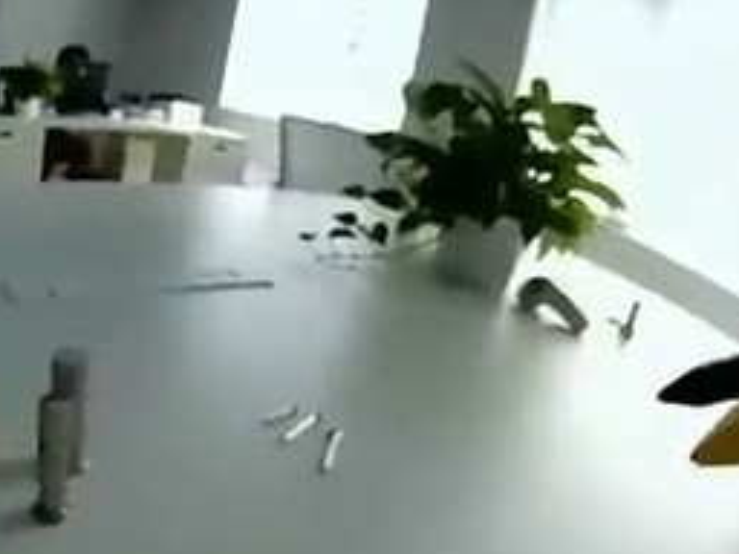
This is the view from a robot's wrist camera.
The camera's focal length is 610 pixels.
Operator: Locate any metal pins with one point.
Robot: (53, 465)
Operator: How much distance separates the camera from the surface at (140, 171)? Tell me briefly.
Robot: Roughly 357cm from the viewpoint.
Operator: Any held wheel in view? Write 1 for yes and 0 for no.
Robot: 0
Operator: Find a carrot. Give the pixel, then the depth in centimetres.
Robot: This photo doesn't show any carrot.
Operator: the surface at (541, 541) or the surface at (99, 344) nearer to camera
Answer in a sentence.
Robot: Pretty sure it's the surface at (541, 541).
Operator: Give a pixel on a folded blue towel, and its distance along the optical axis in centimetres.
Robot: The camera can't see the folded blue towel from here.
